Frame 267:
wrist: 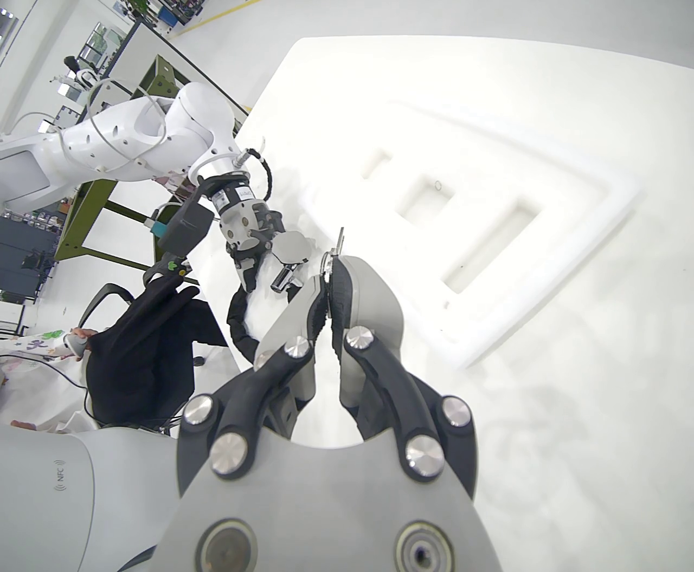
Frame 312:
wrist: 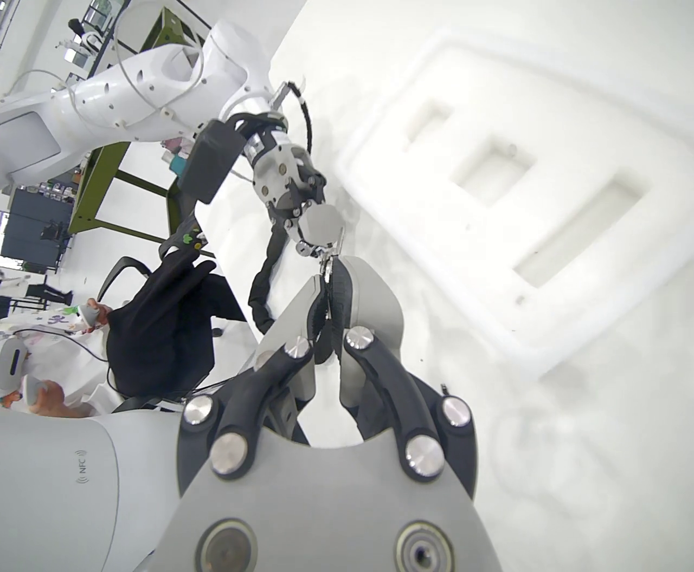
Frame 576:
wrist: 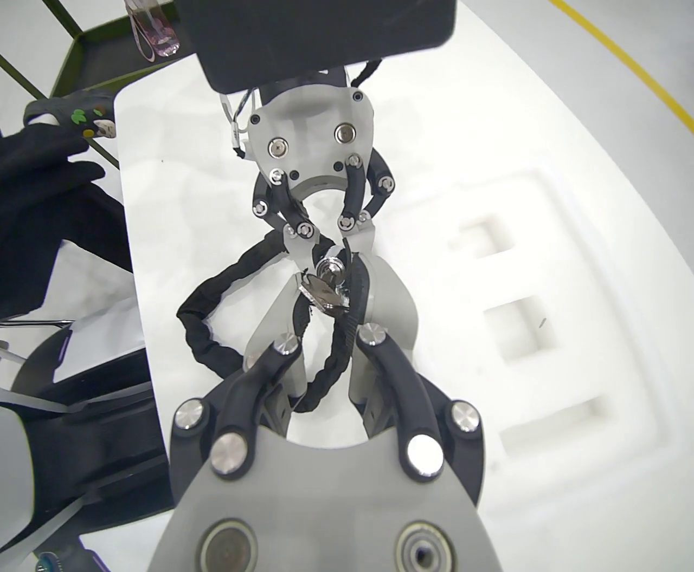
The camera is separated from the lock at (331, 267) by 5.8 in.
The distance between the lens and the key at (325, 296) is 4.7 in.
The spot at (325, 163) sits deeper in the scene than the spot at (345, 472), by 3.6 in.
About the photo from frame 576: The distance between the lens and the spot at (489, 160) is 11.9 in.
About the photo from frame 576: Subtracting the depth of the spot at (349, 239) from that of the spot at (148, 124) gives 9.0 in.
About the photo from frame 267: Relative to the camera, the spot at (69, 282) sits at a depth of 150.9 in.
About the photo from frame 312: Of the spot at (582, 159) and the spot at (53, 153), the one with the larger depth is the spot at (53, 153).
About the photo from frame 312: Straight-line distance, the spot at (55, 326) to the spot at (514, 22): 49.2 in.
